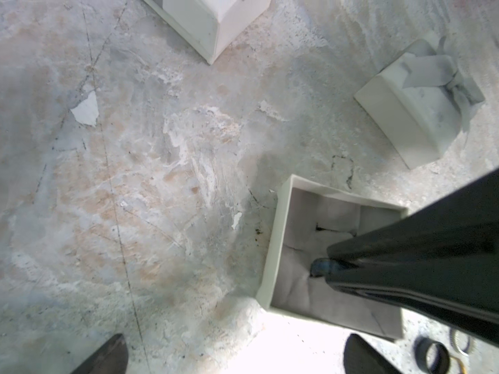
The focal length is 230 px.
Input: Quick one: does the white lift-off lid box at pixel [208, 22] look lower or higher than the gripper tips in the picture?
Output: higher
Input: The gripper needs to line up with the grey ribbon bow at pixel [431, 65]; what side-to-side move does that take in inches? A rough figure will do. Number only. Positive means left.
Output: -6
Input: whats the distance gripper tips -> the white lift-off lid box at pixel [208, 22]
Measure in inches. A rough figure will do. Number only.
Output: 6
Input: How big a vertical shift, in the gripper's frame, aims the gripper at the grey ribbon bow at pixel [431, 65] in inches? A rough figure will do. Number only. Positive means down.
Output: -4
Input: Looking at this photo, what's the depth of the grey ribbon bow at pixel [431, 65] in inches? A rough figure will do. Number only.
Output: 7
